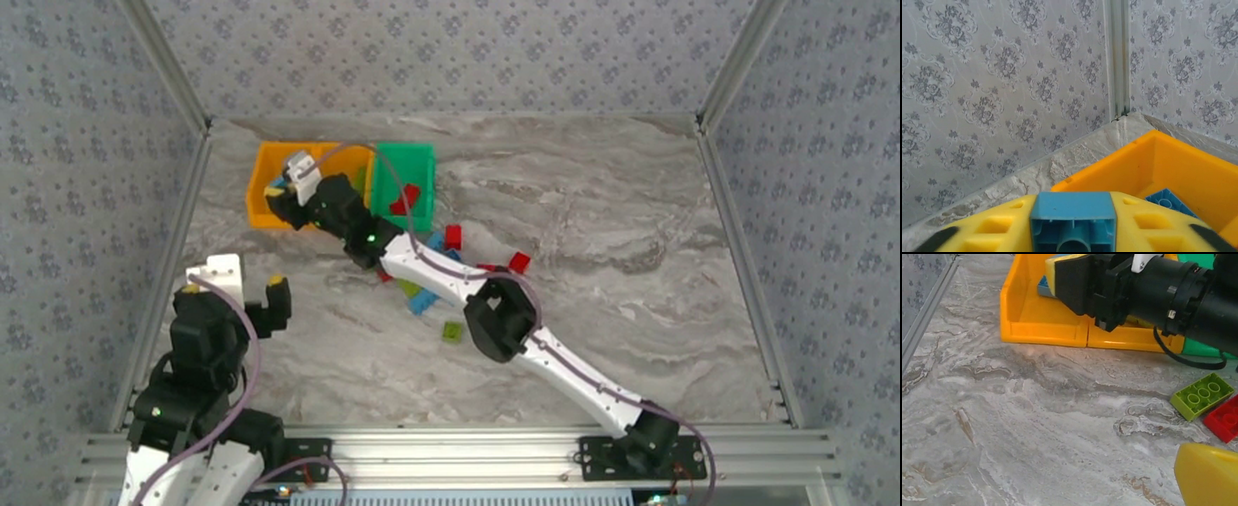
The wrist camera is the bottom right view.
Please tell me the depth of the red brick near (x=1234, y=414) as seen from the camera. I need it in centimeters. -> 30.6 centimeters, roughly.
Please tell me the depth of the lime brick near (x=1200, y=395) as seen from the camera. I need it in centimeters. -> 33.4 centimeters, roughly.
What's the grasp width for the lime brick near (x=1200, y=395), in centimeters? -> Probably around 3.6 centimeters.
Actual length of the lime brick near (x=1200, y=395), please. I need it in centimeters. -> Approximately 6.9 centimeters.
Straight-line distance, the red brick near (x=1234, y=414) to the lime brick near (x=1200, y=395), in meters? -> 0.039 meters or so.
